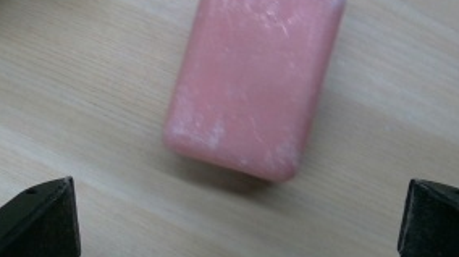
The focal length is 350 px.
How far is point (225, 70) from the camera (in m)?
0.126
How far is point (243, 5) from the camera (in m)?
0.126
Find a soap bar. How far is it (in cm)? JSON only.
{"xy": [269, 16], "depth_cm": 12.5}
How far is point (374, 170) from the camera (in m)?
0.153
